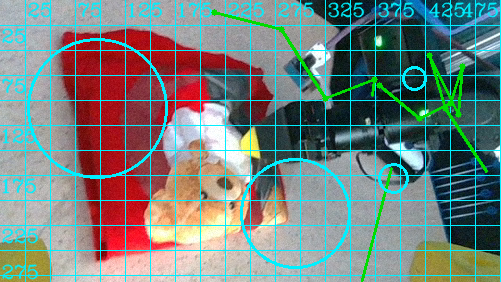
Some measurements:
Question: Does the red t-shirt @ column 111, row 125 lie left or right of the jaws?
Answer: For the red t-shirt @ column 111, row 125, it's left.

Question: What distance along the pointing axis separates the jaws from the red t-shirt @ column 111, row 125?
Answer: The red t-shirt @ column 111, row 125 is 239 mm ahead.

